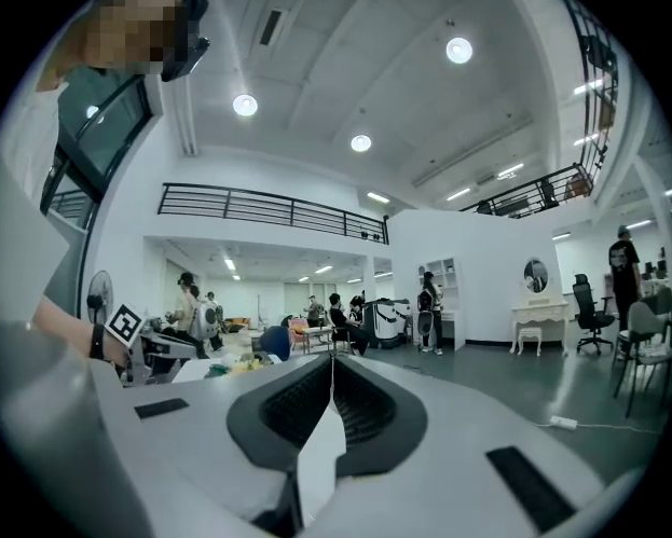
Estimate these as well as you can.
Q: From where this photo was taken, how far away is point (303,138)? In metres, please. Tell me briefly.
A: The camera is separated from point (303,138) by 4.22m.
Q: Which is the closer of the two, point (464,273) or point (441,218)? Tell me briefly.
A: Of point (464,273) and point (441,218), the one in front from the camera's view is point (464,273).
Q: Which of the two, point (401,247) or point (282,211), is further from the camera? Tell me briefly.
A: Comparing point (282,211) and point (401,247), the more distant object is point (401,247).
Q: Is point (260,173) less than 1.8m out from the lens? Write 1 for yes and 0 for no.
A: 0
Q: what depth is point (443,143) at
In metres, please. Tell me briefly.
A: The depth of point (443,143) is 4.33m.
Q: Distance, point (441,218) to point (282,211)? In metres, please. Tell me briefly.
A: In the real scene, point (441,218) and point (282,211) are separated by 3.93m, point to point.
